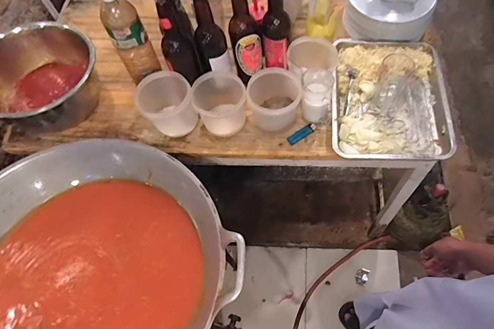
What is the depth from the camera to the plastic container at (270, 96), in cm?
82.2
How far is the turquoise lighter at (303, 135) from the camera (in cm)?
84.4
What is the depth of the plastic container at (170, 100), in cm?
81.9
